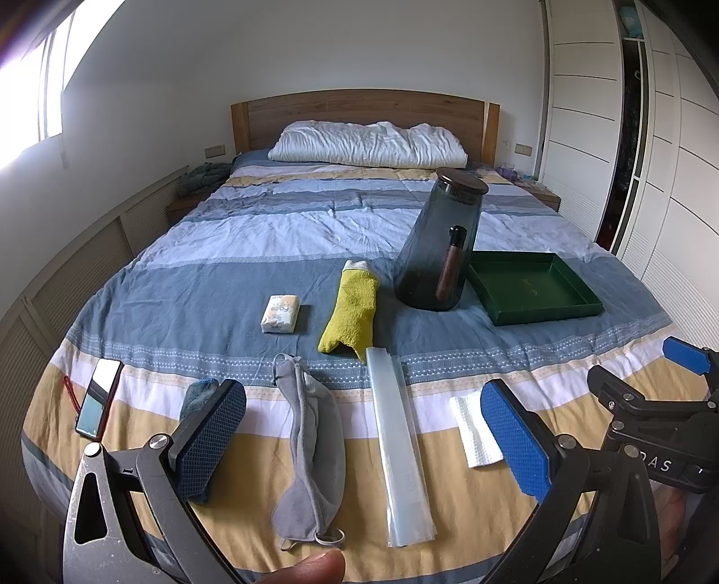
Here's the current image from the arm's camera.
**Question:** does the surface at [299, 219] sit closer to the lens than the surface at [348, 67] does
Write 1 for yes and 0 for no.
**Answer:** 1

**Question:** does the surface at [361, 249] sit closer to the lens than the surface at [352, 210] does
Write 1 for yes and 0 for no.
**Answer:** 1

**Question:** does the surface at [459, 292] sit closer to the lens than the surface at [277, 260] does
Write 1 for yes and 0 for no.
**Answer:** 1

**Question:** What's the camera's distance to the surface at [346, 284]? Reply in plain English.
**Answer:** 47.8 centimeters from the camera.

